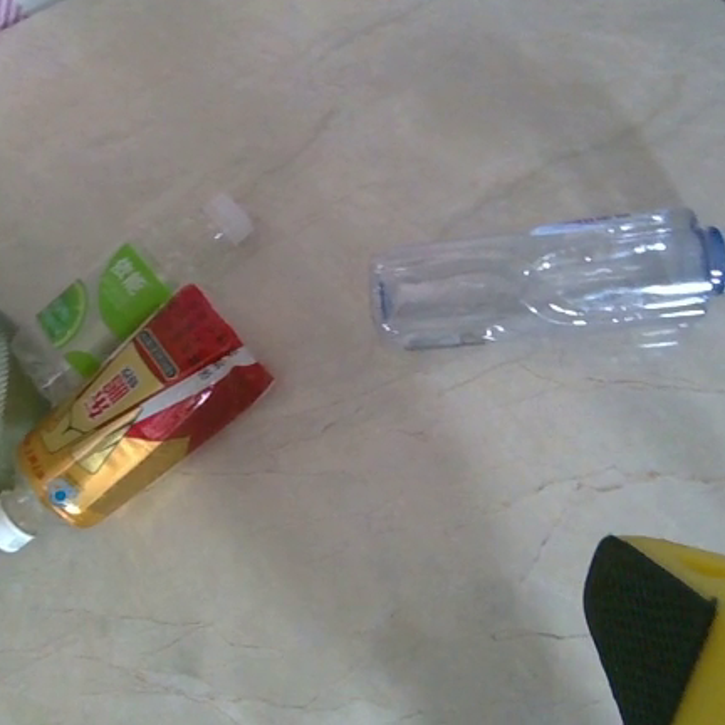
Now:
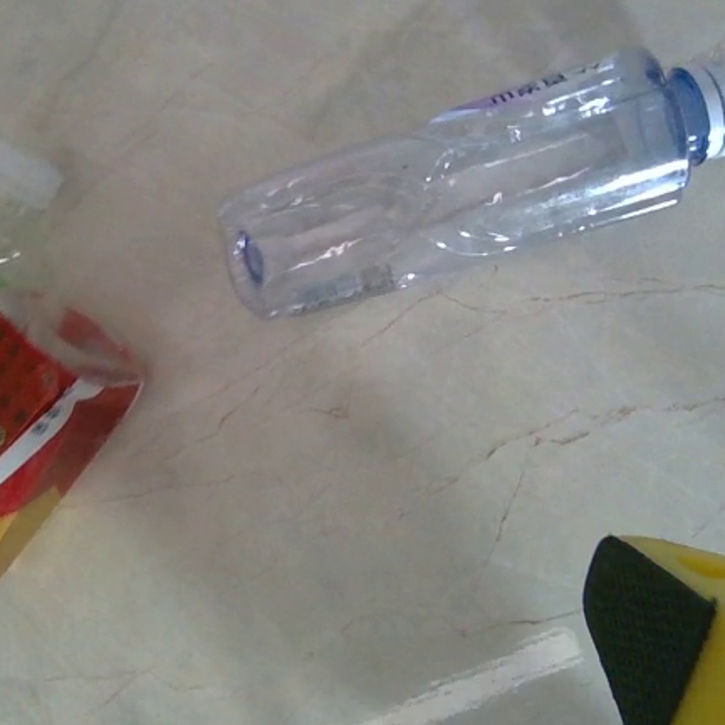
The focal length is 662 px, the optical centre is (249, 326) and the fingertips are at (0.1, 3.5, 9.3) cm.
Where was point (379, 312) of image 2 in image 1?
[468, 367]
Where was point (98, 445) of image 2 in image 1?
[227, 420]
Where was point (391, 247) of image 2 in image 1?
[491, 308]
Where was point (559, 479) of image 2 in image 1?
[594, 519]
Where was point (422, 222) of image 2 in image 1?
[516, 294]
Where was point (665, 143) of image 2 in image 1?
[696, 273]
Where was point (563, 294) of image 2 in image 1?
[612, 379]
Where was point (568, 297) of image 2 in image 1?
[616, 382]
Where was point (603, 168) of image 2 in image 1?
[650, 280]
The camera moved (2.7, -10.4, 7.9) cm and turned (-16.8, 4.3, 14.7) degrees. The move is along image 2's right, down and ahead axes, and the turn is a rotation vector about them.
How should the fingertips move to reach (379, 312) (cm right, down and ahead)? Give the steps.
Match in image 1: (468, 367)
Lens distortion: small
Corrected for the turn = (468, 367) rotated by (16.8, -4.3, -14.7) degrees = (399, 121)
Disparity in y = 121 - 312 = -191 px
Pixels from centre = 121 - 326 = -205 px
Depth = (focal length * move down - pixels from centre * move ahead) / disparity = (662 * (-10.4) - (-205) * 7.9) / (-191) = (-6884.8 - (-1619.5)) / (-191) = -5265.3 / (-191) = 27.6 cm
Right of the camera = (x - centre x) * depth / focal length = (379 - 249) * 27.6 / 662 = 5.4 cm
Down from the camera = (y - centre y) * depth / focal length = (312 - 326) * 27.6 / 662 = -0.6 cm
Offset = (right, down, depth) - fingertips = (5.4, -0.6, 27.6) - (0.1, 3.5, 9.3) = (5.3, -4.1, 18.3) cm
Would closing now pinch that exact spot? no
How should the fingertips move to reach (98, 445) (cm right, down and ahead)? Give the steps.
Match in image 1: (227, 420)
Lens distortion: small
Corrected for the turn = (227, 420) rotated by (16.8, -4.3, -14.7) degrees = (177, 236)
Disparity in y = 236 - 445 = -209 px
Pixels from centre = 236 - 326 = -90 px
Depth = (focal length * move down - pixels from centre * move ahead) / disparity = (662 * (-10.4) - (-90) * 7.9) / (-209) = (-6884.8 - (-711)) / (-209) = -6173.8 / (-209) = 29.5 cm
Right of the camera = (x - centre x) * depth / focal length = (98 - 249) * 29.5 / 662 = -6.7 cm
Down from the camera = (y - centre y) * depth / focal length = (445 - 326) * 29.5 / 662 = 5.3 cm
Offset = (right, down, depth) - fingertips = (-6.7, 5.3, 29.5) - (0.1, 3.5, 9.3) = (-6.8, 1.8, 20.2) cm
Would closing now pinch that exact spot? no
